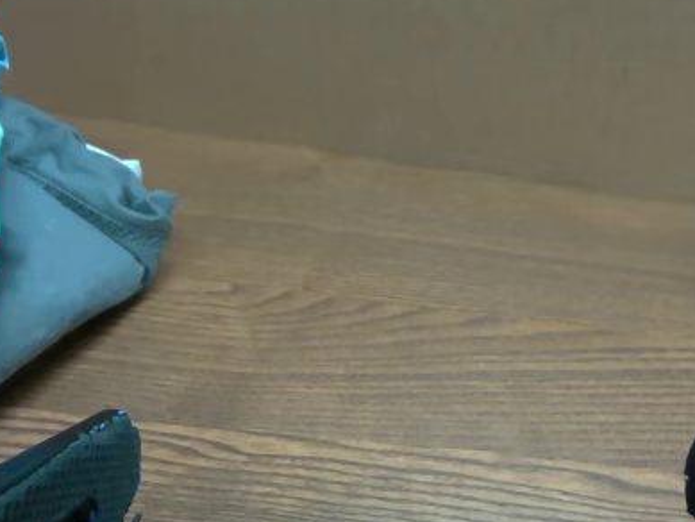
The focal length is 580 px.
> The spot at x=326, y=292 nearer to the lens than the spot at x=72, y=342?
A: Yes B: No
B
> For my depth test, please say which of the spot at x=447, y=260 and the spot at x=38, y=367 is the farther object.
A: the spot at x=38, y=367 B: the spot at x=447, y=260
B
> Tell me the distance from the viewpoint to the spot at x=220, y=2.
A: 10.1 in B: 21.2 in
B
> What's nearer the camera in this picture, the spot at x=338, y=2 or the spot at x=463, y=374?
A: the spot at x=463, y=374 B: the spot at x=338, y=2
A
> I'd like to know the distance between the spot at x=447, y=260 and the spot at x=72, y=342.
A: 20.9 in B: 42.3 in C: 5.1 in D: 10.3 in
D
